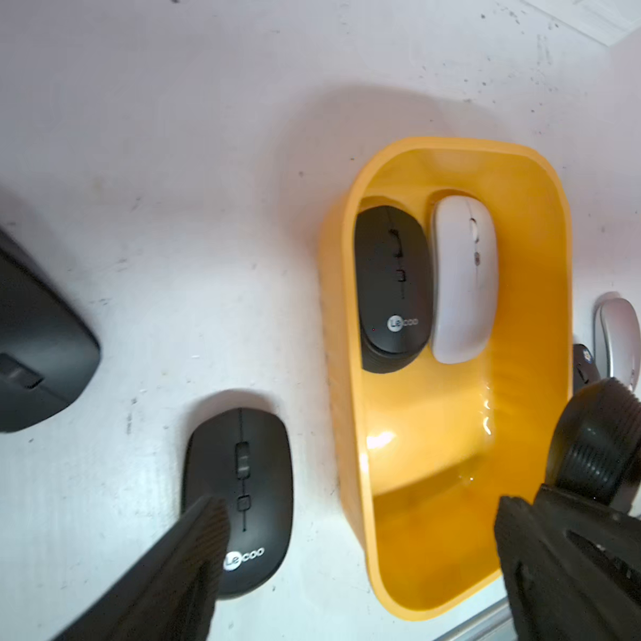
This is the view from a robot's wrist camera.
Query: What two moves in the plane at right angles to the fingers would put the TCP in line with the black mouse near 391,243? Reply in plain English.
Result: Shift it 0.020 m right and 0.027 m up.
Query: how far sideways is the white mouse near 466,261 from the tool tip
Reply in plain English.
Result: It comes to 0.072 m right.
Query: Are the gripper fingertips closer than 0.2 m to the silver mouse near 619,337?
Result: no
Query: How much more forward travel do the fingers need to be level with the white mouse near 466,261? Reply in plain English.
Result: Roughly 0.166 m ahead of the tips.
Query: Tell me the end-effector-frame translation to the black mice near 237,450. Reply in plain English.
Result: It's 0.062 m left, 0.055 m down and 0.074 m forward in the gripper's frame.
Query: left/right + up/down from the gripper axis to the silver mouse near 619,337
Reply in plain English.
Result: Go 0.258 m right and 0.090 m down.
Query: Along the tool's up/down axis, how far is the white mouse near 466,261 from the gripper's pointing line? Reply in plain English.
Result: Shift 0.010 m up to line up.
